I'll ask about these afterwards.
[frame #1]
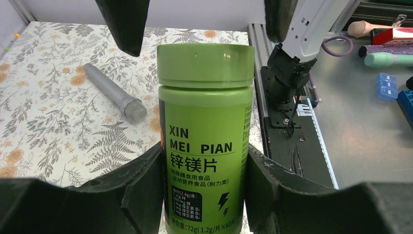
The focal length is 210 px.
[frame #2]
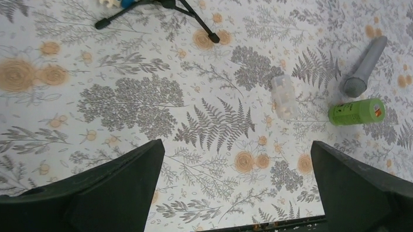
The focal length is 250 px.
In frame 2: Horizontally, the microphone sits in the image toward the right.
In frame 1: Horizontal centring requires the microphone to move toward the right.
